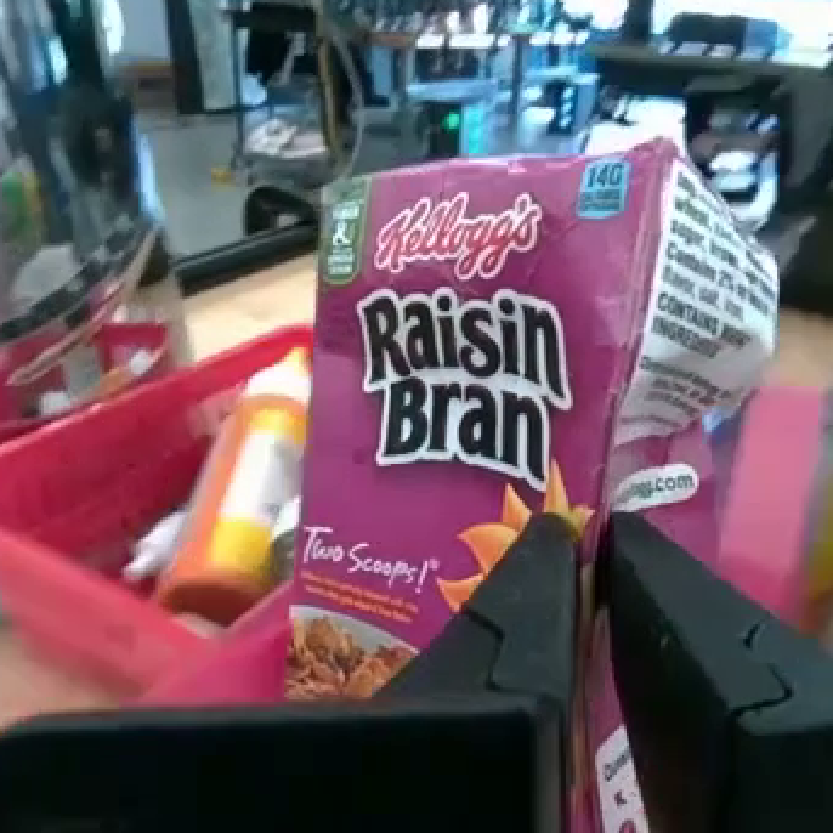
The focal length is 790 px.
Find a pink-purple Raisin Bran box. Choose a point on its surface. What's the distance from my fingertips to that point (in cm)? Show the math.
Where the fingertips would meet: at (587, 540), depth ≈ 11.0 cm
Pink-purple Raisin Bran box: at (547, 319), depth ≈ 10.8 cm
Forward = object depth − fingertip depth = 10.8 − 11.0 = -0.2 cm
Right of the fingertips ≈ -0.5 cm
Down from the fingertips ≈ -3.1 cm
Straight-line distance = √(forward² + right² + down²) = √((-0.2)² + (-0.5)² + (-3.1)²) = 3.1 cm
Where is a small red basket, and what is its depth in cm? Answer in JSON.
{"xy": [52, 503], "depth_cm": 23.2}
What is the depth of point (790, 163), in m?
0.32
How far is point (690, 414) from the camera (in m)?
0.12
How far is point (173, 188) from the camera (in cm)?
417.3
